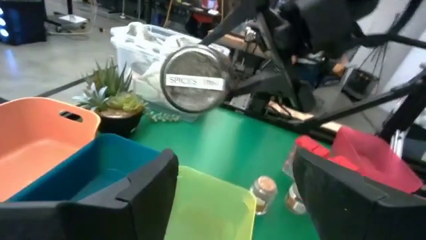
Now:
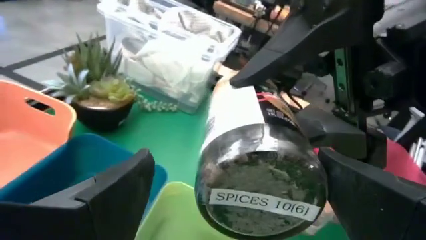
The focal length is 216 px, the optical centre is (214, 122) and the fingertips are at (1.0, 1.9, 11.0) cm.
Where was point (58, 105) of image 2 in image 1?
[86, 113]
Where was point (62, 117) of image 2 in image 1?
[88, 123]
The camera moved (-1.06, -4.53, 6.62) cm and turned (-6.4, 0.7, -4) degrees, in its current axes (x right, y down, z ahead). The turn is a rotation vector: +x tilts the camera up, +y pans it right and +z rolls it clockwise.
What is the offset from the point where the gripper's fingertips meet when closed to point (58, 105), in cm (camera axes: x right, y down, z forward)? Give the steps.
In image 1: (86, 113)
Lens distortion: small
Corrected for the turn = (86, 113) rotated by (6.4, -0.7, 4) degrees = (82, 79)
Disparity in y = 79 - 105 = -26 px
Pixels from centre = 79 - 122 = -43 px
Depth = (focal length * move down - pixels from centre * move ahead) / disparity = (216 * (-4.53) - (-43) * 6.62) / (-26) = (-978.48 - (-284.66)) / (-26) = -693.82 / (-26) = 26.7 cm
Right of the camera ~ -19.5 cm
Down from the camera ~ -2.1 cm
Offset = (right, down, depth) - fingertips = (-19.5, -2.1, 26.7) - (1.0, 1.9, 11.0) = (-20.5, -4.0, 15.7) cm
Between the fingers? no
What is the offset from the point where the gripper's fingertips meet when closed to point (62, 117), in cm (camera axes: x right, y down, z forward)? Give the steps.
In image 1: (88, 123)
Lens distortion: small
Corrected for the turn = (88, 123) rotated by (6.4, -0.7, 4) degrees = (84, 90)
Disparity in y = 90 - 117 = -27 px
Pixels from centre = 90 - 122 = -32 px
Depth = (focal length * move down - pixels from centre * move ahead) / disparity = (216 * (-4.53) - (-32) * 6.62) / (-27) = (-978.48 - (-211.84)) / (-27) = -766.64 / (-27) = 28.4 cm
Right of the camera ~ -20.3 cm
Down from the camera ~ -0.6 cm
Offset = (right, down, depth) - fingertips = (-20.3, -0.6, 28.4) - (1.0, 1.9, 11.0) = (-21.3, -2.5, 17.4) cm
Between the fingers? no
